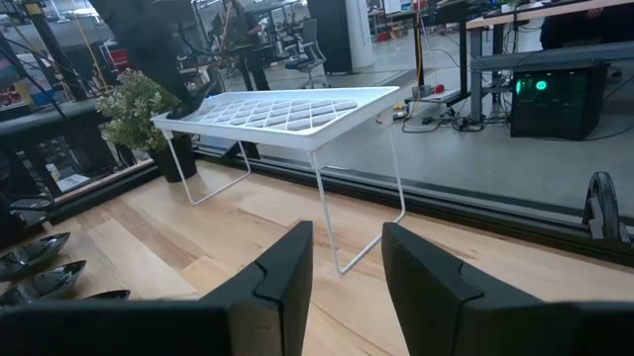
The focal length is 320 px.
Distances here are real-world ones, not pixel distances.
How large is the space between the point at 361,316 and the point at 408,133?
2.84 meters

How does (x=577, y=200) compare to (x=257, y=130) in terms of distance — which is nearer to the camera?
(x=257, y=130)

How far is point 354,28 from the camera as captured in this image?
11.895ft

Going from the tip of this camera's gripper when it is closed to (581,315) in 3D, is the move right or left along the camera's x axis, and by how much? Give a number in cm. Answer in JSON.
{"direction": "right", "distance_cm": 1.9}

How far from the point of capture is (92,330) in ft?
0.12

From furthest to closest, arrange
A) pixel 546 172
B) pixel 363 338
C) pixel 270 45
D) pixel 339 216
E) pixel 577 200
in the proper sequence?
pixel 270 45, pixel 546 172, pixel 577 200, pixel 339 216, pixel 363 338

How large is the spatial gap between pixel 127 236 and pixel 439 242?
445 mm

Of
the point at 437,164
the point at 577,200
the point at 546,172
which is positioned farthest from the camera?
the point at 437,164

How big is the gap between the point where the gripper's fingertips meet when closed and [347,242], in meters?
0.27

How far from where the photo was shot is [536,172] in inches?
75.21

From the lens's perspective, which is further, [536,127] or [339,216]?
[536,127]

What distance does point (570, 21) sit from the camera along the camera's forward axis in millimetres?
2071

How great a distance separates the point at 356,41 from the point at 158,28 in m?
3.60

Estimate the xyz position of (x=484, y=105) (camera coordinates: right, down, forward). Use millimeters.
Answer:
(1652, -730, 3150)

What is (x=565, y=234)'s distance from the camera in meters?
0.29

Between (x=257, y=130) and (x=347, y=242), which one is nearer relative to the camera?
(x=257, y=130)

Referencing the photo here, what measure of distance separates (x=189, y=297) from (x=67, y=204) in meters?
0.46

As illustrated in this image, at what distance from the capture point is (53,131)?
103.0 centimetres

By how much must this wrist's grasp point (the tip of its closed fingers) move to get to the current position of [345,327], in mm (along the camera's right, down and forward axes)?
(13, 105, 157)

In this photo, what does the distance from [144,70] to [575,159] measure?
2.37m

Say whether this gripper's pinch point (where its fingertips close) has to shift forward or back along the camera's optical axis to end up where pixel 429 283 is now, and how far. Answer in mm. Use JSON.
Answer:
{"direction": "back", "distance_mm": 38}

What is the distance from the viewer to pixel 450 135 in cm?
269.8

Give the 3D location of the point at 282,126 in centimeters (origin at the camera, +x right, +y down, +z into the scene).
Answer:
(-3.3, -5.1, 31.1)

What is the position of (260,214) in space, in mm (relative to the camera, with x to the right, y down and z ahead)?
(-83, 51, 468)

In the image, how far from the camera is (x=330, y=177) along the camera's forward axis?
0.49m

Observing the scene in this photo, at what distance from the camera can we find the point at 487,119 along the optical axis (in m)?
2.86

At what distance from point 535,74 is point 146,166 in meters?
2.62
